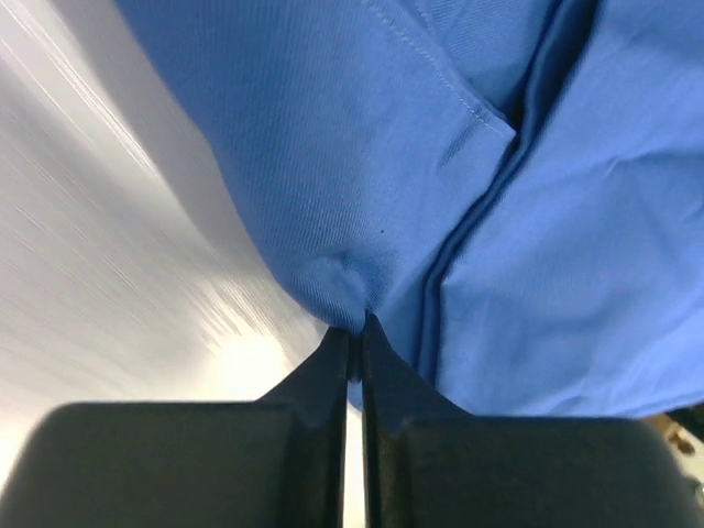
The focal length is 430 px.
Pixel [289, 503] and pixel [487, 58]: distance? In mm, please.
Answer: 124 millimeters
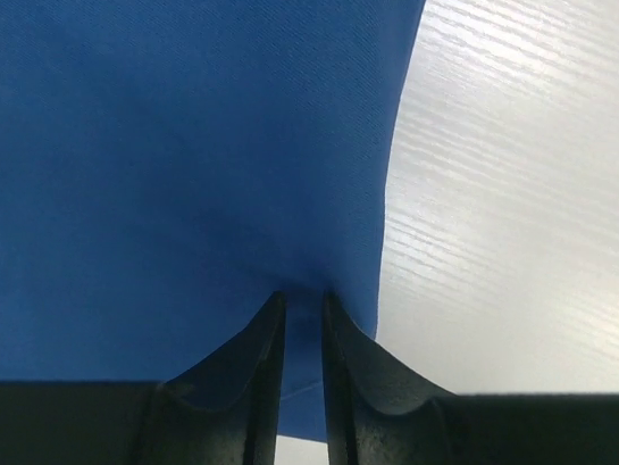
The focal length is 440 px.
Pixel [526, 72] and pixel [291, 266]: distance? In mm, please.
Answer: 135 millimeters
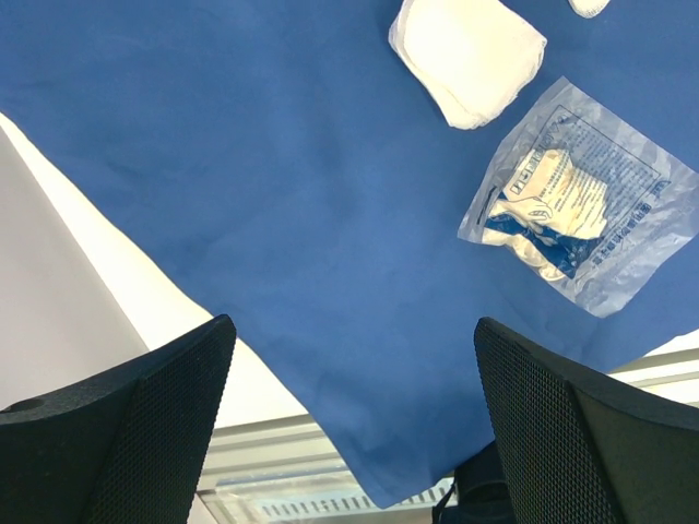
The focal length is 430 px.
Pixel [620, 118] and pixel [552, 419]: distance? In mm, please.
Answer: 216 millimeters
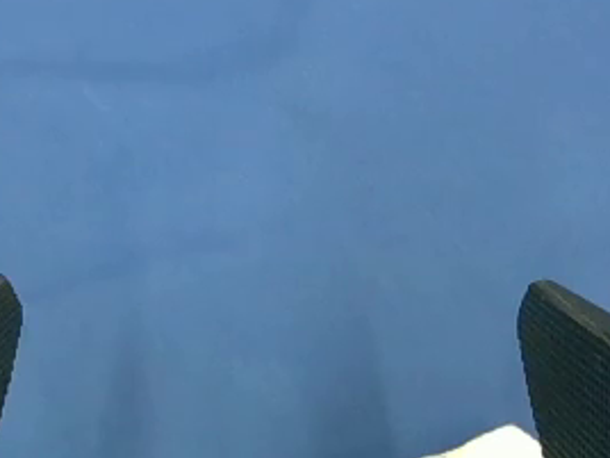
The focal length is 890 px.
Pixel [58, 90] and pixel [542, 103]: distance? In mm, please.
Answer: 135 millimeters
